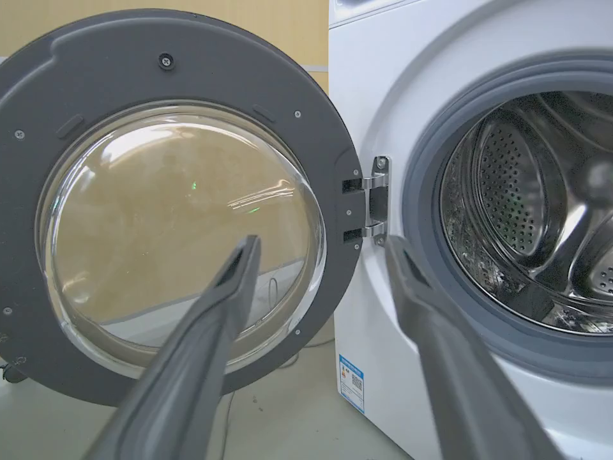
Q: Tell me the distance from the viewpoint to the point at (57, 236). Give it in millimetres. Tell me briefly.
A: It's roughly 302 millimetres from the lens.
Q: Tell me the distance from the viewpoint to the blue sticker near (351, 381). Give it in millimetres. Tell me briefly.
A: It's roughly 632 millimetres from the lens.
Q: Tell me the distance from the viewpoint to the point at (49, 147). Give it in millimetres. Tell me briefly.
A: It's roughly 287 millimetres from the lens.
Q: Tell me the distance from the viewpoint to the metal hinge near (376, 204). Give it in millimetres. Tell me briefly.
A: It's roughly 461 millimetres from the lens.
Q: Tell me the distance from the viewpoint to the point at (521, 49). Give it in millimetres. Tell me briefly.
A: It's roughly 290 millimetres from the lens.
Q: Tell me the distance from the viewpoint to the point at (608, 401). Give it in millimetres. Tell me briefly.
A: It's roughly 292 millimetres from the lens.
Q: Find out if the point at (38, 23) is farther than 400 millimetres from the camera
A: Yes.
